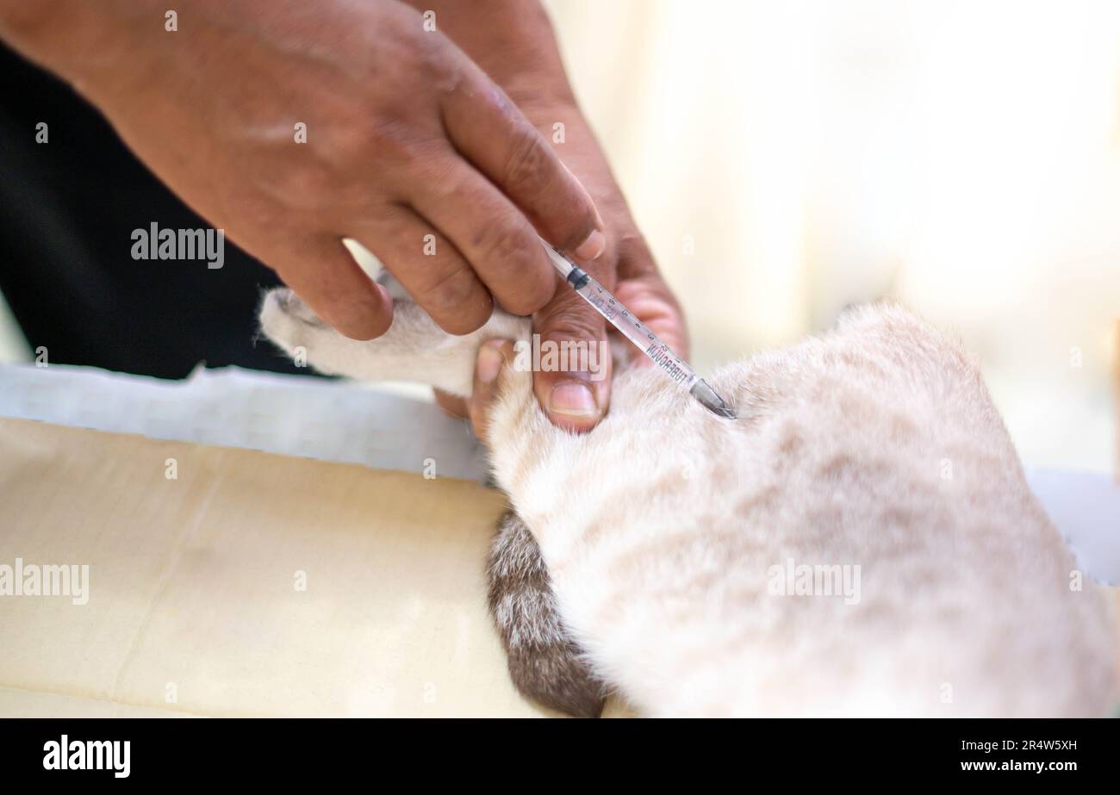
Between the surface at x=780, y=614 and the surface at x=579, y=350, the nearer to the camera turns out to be the surface at x=780, y=614.
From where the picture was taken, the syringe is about 12 inches away.
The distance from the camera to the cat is 11 inches.
